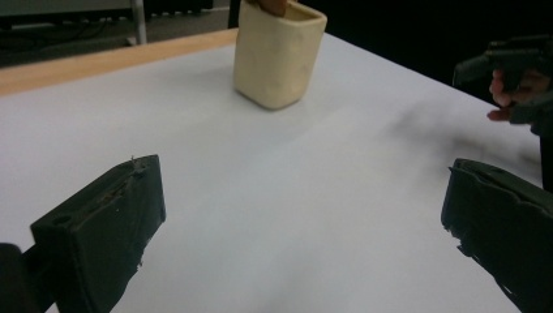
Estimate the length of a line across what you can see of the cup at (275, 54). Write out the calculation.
Real size ≈ 10.0 cm
Edges: (235, 50), (316, 59)
Size in pixels = √((316 − 235)² + (59 − 50)²) = 81 px
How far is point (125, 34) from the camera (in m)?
1.88
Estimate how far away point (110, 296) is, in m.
0.06
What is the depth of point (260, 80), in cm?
33.5
